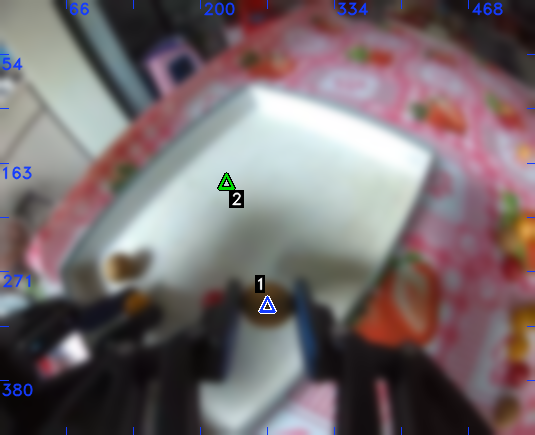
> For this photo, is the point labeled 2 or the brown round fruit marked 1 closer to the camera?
The brown round fruit marked 1.
